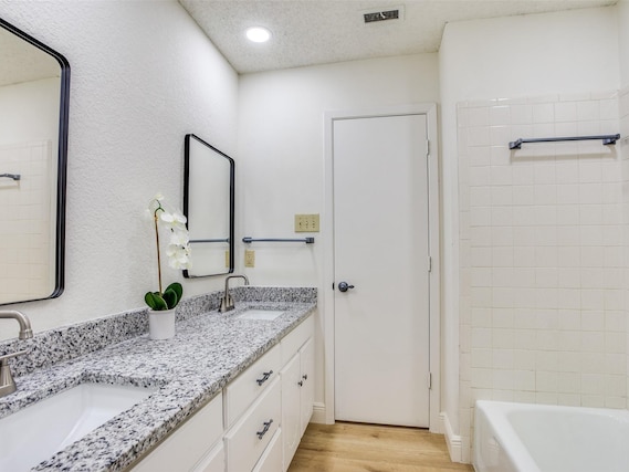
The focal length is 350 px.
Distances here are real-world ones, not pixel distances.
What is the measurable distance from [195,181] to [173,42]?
69cm

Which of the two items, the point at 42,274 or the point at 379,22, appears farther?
the point at 379,22

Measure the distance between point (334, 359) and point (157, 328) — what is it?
4.22ft

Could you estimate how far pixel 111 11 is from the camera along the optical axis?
1.33 metres

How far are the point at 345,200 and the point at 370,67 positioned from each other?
2.99 ft

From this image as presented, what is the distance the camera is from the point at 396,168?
2258 millimetres

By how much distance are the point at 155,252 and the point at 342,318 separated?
127cm

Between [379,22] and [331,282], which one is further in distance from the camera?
[331,282]

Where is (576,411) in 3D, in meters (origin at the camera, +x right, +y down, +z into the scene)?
(1.30, 0.87, 1.70)

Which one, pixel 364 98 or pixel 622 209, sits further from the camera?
pixel 364 98

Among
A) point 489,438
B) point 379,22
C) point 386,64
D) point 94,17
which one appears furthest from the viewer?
point 386,64

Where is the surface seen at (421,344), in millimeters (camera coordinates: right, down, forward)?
(686, 694, 2205)

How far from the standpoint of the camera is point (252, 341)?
1.35 m

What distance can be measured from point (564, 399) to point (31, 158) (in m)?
2.48

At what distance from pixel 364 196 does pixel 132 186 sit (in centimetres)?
139

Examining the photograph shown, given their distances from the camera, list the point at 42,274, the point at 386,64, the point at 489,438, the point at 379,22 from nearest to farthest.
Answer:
the point at 42,274 → the point at 489,438 → the point at 379,22 → the point at 386,64

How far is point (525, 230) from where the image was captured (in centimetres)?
179

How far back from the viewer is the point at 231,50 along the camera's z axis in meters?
2.21

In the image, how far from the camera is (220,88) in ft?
7.30

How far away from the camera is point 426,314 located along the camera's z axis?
2201 millimetres

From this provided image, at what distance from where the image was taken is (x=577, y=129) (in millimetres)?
1766

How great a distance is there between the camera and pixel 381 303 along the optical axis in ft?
7.42

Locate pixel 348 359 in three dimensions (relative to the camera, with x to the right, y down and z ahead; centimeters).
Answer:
(23, 82, 230)
